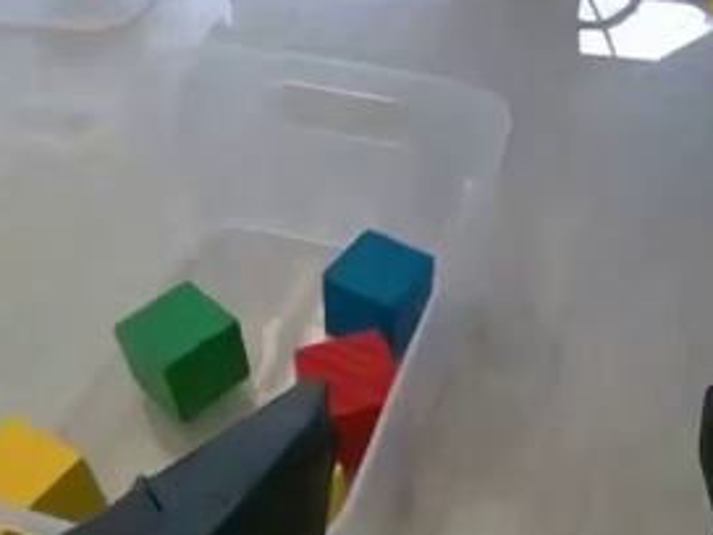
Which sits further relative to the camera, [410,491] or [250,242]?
[250,242]

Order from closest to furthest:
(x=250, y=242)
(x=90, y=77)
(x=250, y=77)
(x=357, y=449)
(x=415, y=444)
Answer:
(x=357, y=449) < (x=415, y=444) < (x=250, y=77) < (x=250, y=242) < (x=90, y=77)

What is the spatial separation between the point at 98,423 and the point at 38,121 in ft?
0.660

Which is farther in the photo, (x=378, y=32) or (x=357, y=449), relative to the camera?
(x=378, y=32)

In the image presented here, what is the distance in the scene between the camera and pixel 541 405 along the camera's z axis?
296 millimetres

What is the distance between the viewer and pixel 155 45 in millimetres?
492

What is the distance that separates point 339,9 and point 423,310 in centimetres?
27.8

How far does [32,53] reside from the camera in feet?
1.598

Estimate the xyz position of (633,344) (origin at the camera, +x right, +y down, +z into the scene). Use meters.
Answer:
(0.105, 0.029, 0.314)

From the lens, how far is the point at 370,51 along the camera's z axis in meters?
0.483

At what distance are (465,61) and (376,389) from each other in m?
0.263

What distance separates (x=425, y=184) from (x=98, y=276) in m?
0.138

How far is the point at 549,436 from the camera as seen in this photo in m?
0.286

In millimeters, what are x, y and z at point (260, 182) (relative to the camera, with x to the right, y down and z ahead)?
(-39, -36, 360)

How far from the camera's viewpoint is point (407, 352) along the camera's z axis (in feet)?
0.914

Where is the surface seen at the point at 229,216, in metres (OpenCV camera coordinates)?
(-0.055, -0.022, 0.378)

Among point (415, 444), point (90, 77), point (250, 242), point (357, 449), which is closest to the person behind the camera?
point (357, 449)

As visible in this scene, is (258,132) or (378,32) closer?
(258,132)

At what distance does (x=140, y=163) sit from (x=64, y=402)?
0.464ft

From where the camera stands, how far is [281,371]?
1.026ft

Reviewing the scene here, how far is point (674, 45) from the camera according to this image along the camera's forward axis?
47.9 cm

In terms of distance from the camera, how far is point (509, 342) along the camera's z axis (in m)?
0.318

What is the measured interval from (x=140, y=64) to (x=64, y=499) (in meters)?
0.293
